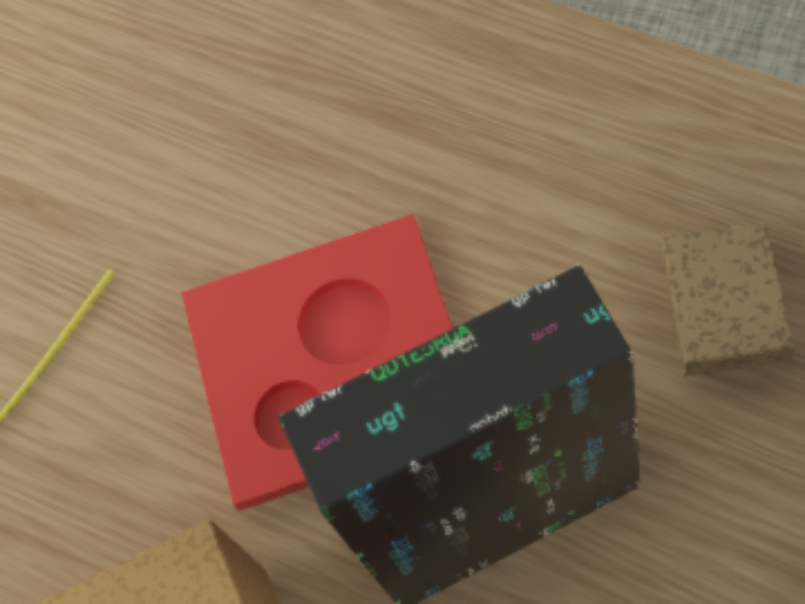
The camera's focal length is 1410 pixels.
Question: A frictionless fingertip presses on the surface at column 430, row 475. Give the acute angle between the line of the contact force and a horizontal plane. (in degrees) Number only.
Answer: 0

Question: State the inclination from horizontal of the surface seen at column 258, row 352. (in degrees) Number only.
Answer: 0

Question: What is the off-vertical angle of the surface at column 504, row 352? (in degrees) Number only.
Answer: 90

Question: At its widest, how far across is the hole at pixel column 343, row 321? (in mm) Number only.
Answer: 37

